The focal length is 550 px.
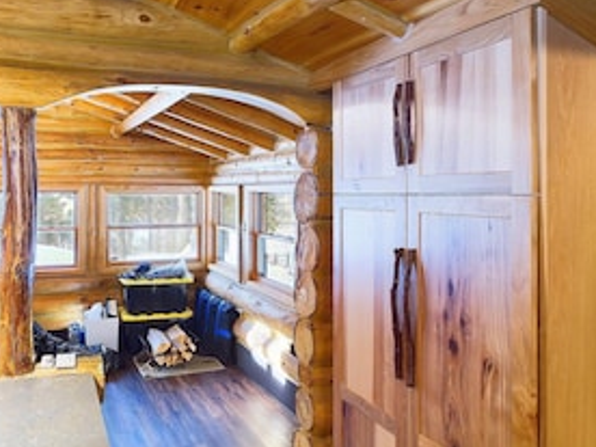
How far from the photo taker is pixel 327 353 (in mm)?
2656

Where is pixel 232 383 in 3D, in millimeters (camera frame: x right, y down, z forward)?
(-671, 1589, 5195)

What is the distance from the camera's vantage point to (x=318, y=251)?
2.66 metres

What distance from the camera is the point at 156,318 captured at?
5957mm

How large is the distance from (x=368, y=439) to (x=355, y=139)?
1215 mm

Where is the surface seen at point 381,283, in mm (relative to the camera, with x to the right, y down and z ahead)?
(303, 243, 2137)

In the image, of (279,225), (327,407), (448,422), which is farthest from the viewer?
(279,225)

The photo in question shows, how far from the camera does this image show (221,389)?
4993 millimetres

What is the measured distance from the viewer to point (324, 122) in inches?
107

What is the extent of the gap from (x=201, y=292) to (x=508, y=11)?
17.4 ft

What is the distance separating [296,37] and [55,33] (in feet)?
3.20

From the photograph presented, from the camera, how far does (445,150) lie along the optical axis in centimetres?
183

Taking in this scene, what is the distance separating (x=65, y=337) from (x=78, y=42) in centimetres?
458

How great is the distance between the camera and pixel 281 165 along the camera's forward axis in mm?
5012

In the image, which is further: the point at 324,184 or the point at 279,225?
the point at 279,225

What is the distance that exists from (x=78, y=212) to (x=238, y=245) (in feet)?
6.71

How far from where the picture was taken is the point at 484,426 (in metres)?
1.63

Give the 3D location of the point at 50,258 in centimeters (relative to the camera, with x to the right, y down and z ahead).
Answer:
(-299, 42, 620)

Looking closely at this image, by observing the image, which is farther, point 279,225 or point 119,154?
point 119,154

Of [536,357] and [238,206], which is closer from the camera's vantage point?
[536,357]

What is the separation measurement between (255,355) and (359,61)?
3.62 m

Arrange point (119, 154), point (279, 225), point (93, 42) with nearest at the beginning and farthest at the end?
point (93, 42), point (279, 225), point (119, 154)

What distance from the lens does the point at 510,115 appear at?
1606 millimetres
